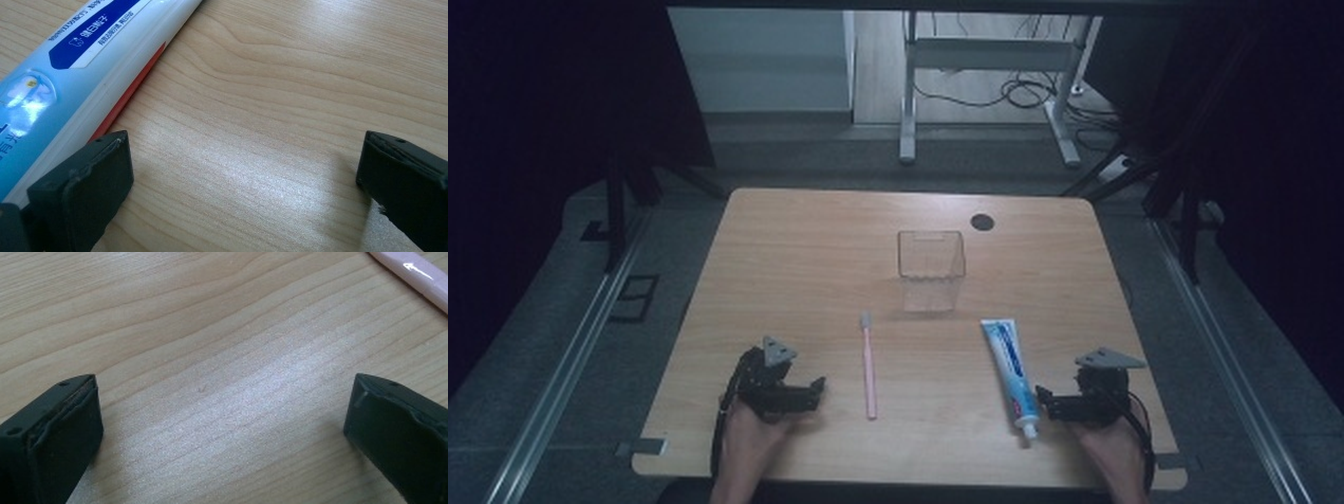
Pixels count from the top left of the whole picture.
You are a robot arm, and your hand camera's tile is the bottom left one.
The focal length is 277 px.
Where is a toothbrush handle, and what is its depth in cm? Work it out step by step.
Pixel: (425, 281)
Endpoints: (414, 287), (432, 264)
Size in the image = √((432 - 414)² + (287 - 264)²) = 29 px
True size ≈ 1.4 cm
Depth = focal length · true size / size in the image = 277 · 1.4 / 29 = 13.4 cm
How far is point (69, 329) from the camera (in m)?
0.120
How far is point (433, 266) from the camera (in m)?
0.130
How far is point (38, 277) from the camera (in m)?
0.131
